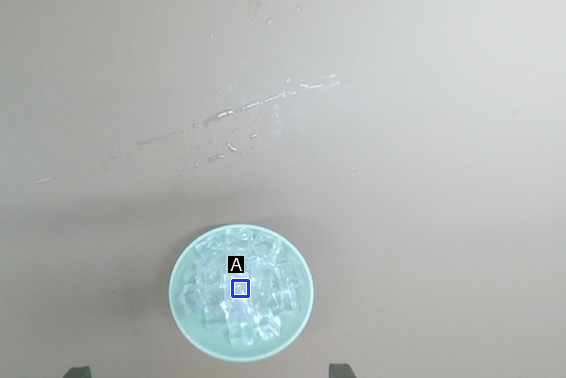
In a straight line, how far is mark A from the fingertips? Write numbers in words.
Twenty-two centimetres.
